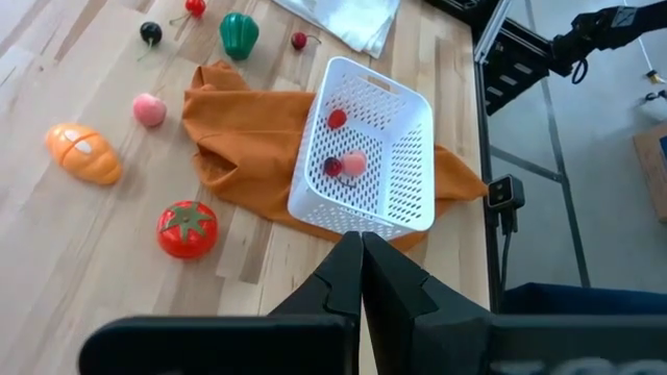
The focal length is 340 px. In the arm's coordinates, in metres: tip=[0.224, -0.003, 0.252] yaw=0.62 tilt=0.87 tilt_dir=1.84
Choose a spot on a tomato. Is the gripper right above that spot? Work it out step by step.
Tomato: pixel (189, 220)
Where the gripper would land: (243, 319)
Gap right in the image ≈ -0.065 m
Gap up in the image ≈ 0.079 m
Image right, in the arm's axes = (cos(yaw), sin(yaw)) = (cos(0.62), sin(0.62)) = (0.814, 0.581)
Image up, in the arm's axes = (-sin(yaw), cos(yaw)) = (-0.581, 0.814)
Move = gap right × image right + gap up × image up = -0.065 × (0.814, 0.581) + 0.079 × (-0.581, 0.814) = (-0.099, 0.027) m
Target = tip + move = (0.224, -0.003) + (-0.099, 0.027) = (0.125, 0.024) m
Length of the move = √((-0.099)² + 0.027²) = 0.103 m
Lined up (within 0.02 m)? 0.103 ≥ 0.02, so no
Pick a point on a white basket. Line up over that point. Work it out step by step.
White basket: pixel (392, 183)
Where the gripper would land: (243, 319)
Gap right in the image ≈ 0.171 m
Gap up in the image ≈ 0.174 m
Image right, in the arm's axes = (cos(yaw), sin(yaw)) = (cos(0.62), sin(0.62)) = (0.814, 0.581)
Image up, in the arm's axes = (-sin(yaw), cos(yaw)) = (-0.581, 0.814)
Move = gap right × image right + gap up × image up = 0.171 × (0.814, 0.581) + 0.174 × (-0.581, 0.814) = (0.038, 0.241) m
Target = tip + move = (0.224, -0.003) + (0.038, 0.241) = (0.262, 0.238) m
Length of the move = √(0.038² + 0.241²) = 0.244 m
Lined up to begin with (within 0.02 m)? 0.244 ≥ 0.02, so no
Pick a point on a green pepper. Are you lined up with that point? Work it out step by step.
Green pepper: pixel (240, 30)
Where the gripper would land: (243, 319)
Gap right in the image ≈ -0.052 m
Gap up in the image ≈ 0.339 m
Image right, in the arm's axes = (cos(yaw), sin(yaw)) = (cos(0.62), sin(0.62)) = (0.814, 0.581)
Image up, in the arm's axes = (-sin(yaw), cos(yaw)) = (-0.581, 0.814)
Move = gap right × image right + gap up × image up = -0.052 × (0.814, 0.581) + 0.339 × (-0.581, 0.814) = (-0.239, 0.246) m
Target = tip + move = (0.224, -0.003) + (-0.239, 0.246) = (-0.015, 0.243) m
Length of the move = √((-0.239)² + 0.246²) = 0.343 m
Lined up (within 0.02 m)? 0.343 ≥ 0.02, so no
